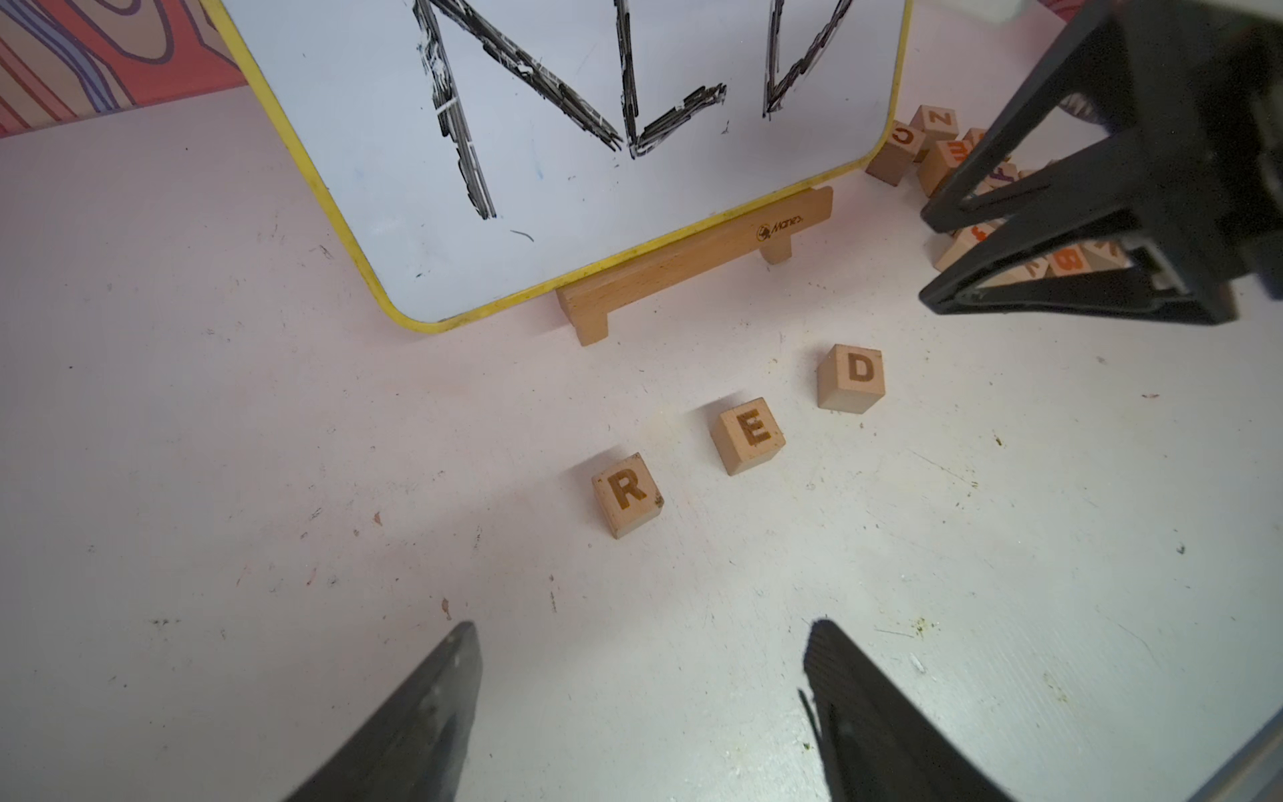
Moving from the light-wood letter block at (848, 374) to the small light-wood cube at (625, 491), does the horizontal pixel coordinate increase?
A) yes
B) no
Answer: B
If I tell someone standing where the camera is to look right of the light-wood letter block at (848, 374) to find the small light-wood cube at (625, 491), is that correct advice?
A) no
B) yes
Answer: A
